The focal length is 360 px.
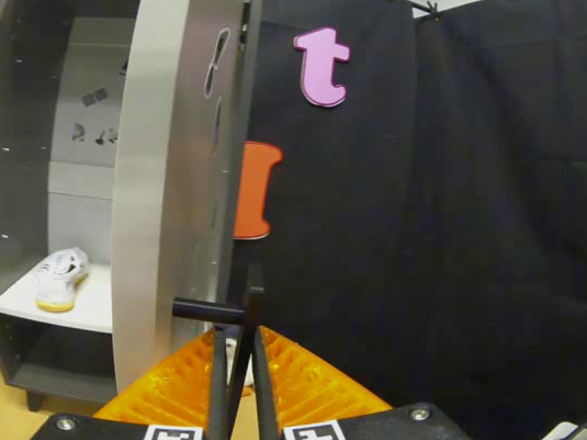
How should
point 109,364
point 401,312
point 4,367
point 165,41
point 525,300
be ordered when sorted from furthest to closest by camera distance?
1. point 401,312
2. point 525,300
3. point 109,364
4. point 4,367
5. point 165,41

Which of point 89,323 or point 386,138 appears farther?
point 386,138

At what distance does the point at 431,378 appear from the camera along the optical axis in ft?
3.211

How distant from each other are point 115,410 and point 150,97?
0.369ft

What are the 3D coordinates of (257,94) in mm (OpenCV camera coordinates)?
(-90, -382, 904)

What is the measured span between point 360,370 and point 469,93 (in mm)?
1134

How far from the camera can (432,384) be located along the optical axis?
0.967 meters

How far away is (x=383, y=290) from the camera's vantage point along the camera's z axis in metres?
1.179

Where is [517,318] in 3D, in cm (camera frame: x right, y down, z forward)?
(58.8, 30.5, 76.7)

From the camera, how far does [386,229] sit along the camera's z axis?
3.707 ft

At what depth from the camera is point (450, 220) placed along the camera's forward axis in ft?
3.337

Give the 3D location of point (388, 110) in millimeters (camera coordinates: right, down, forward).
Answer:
(309, -381, 1051)

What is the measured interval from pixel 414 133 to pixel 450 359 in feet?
2.674

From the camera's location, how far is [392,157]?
108.6 cm

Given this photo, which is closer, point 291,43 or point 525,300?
point 525,300

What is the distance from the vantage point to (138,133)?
0.107 meters

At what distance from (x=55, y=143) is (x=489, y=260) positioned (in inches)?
43.41

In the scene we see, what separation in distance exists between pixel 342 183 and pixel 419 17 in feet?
2.528

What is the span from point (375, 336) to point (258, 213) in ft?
2.236

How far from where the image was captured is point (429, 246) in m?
1.082

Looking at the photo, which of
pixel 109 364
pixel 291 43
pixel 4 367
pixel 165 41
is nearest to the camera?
pixel 165 41

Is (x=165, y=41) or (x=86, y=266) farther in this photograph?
(x=86, y=266)

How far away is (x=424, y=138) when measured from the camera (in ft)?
3.585
